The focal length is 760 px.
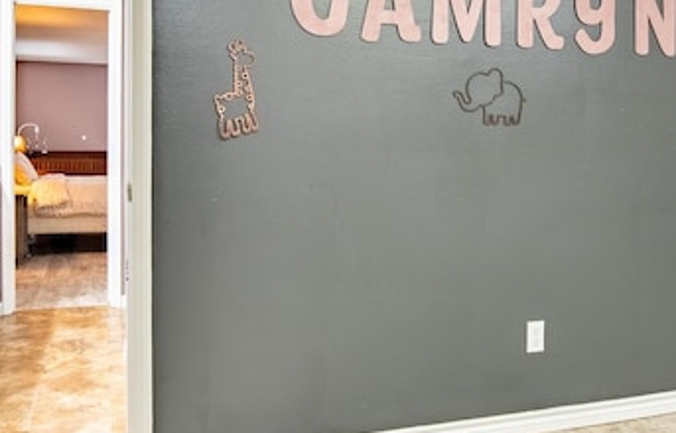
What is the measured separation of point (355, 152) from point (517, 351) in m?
0.95

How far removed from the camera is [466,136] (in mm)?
2632

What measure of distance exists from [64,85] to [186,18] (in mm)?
9455

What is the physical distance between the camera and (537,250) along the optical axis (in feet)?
9.05

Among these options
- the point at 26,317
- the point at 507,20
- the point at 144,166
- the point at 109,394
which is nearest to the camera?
the point at 144,166

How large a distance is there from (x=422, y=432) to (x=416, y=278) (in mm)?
529

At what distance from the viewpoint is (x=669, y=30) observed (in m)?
2.92

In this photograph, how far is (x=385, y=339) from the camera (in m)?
2.57

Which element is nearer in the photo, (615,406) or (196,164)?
(196,164)

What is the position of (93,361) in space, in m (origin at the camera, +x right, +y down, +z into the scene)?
(-1.21, 0.72, 3.82)

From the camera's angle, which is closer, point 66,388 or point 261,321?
point 261,321

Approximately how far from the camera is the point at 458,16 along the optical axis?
2.59 meters

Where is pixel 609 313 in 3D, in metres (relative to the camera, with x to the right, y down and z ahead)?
(1.04, 0.37, 2.89)

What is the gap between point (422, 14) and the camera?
256 cm

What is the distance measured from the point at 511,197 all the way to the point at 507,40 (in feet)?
1.84

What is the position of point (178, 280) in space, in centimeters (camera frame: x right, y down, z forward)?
(-49, 19, 234)

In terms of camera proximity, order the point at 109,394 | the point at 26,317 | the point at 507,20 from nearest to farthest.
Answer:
the point at 507,20
the point at 109,394
the point at 26,317

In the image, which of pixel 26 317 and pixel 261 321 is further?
pixel 26 317

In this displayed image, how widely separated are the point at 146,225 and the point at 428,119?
1.00m

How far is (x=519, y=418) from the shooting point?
9.01ft

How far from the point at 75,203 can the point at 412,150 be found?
560 centimetres

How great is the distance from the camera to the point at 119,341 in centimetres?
420

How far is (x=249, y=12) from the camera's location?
7.72 ft
